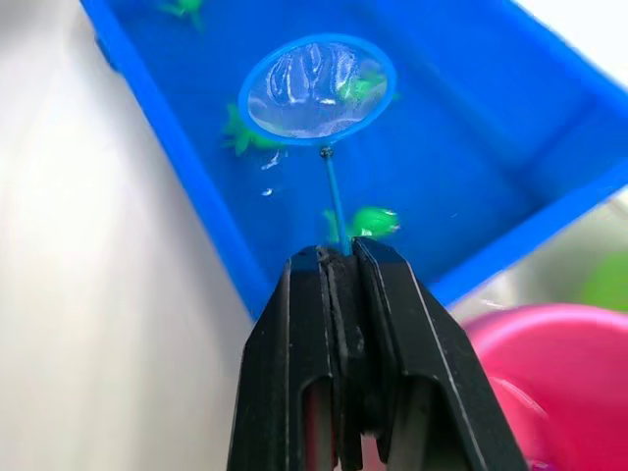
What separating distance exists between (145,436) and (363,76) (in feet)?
0.643

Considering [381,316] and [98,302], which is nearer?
[381,316]

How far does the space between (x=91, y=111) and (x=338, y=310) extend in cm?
25.2

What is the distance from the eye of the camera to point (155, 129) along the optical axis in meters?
0.170

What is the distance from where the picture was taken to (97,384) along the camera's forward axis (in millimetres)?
183

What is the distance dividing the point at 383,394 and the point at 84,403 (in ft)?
0.585

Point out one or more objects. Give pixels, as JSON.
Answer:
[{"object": "hoop", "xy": [316, 87]}]

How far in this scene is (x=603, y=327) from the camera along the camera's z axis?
118 millimetres

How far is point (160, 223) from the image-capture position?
0.218m

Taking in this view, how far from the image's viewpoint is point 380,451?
64mm

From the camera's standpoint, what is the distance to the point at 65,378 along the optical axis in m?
0.184

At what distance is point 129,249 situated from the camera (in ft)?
0.694

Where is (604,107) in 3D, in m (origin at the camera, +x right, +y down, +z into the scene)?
(0.127, -0.054, 0.165)

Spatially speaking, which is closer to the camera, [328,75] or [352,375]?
[352,375]

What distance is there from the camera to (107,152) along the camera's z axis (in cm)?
23.7

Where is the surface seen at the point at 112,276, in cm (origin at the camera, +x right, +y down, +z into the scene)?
(-10.9, 2.4, 20.6)

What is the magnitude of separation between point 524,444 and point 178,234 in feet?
0.646
